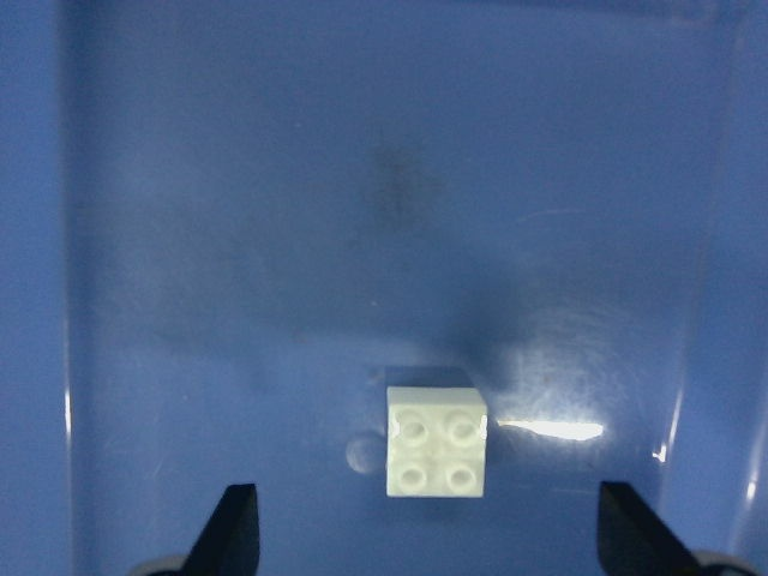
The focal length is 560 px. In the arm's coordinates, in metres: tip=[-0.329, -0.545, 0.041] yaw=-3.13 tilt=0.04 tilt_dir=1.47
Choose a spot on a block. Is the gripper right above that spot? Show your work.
Block: pixel (438, 425)
Where the gripper would land: (424, 449)
Error right in the picture ~ 0.005 m
Error up in the picture ~ 0.008 m
Picture right, in the arm's axes = (cos(yaw), sin(yaw)) = (cos(-3.13), sin(-3.13)) = (-1.000, -0.012)
Picture up, in the arm's axes = (-sin(yaw), cos(yaw)) = (0.012, -1.000)
Move = error right * picture right + error up * picture up = 0.005 * (-1.000, -0.012) + 0.008 * (0.012, -1.000) = (-0.005, -0.008) m
New position = tip + move = (-0.329, -0.545) + (-0.005, -0.008) = (-0.334, -0.553) m
Distance to move = sqrt((-0.005)**2 + (-0.008)**2) = 0.009 m
Lined up (within 0.02 m)? 0.009 < 0.02, so yes
